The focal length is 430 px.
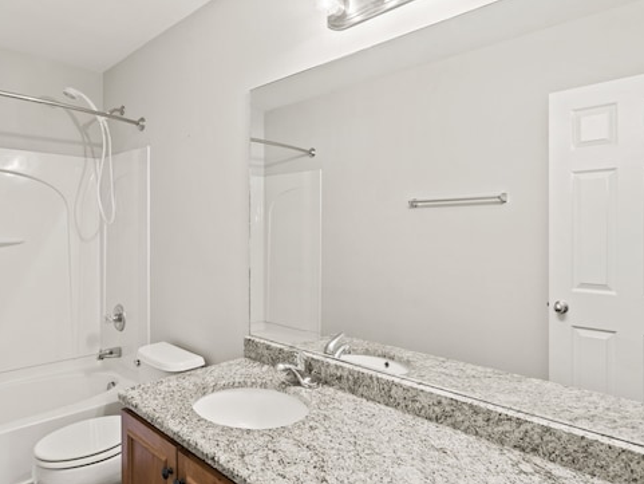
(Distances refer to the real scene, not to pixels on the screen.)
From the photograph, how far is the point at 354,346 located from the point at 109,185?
218cm

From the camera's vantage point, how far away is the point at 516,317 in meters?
1.13

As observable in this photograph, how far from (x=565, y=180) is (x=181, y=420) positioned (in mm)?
1177

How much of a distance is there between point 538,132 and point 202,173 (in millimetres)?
1513

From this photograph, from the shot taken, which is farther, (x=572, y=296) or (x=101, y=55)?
(x=101, y=55)

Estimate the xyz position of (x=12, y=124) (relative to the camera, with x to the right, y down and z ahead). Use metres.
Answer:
(-1.90, -0.72, 2.59)

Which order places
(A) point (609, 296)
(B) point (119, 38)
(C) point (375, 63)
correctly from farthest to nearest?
1. (B) point (119, 38)
2. (C) point (375, 63)
3. (A) point (609, 296)

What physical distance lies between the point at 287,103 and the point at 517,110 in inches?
34.8

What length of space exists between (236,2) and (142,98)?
97 cm

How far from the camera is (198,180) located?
2.12 metres

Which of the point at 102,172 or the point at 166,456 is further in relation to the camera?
the point at 102,172

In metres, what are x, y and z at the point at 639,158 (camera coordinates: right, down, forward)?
(0.67, -0.18, 0.93)

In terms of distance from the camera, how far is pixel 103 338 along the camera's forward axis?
2.91 metres

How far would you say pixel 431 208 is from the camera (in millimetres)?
1286

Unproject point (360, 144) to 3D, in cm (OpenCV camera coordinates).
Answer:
(13, -33, 145)

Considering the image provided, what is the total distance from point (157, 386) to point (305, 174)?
92 cm

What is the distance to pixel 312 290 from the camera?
1628mm

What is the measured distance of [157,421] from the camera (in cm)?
122

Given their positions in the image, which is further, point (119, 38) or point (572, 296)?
point (119, 38)

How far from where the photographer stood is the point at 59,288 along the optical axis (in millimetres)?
2769

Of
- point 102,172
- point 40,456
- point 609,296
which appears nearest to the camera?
point 609,296

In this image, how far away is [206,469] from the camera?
1.07 m

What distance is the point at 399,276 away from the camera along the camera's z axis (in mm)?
1363
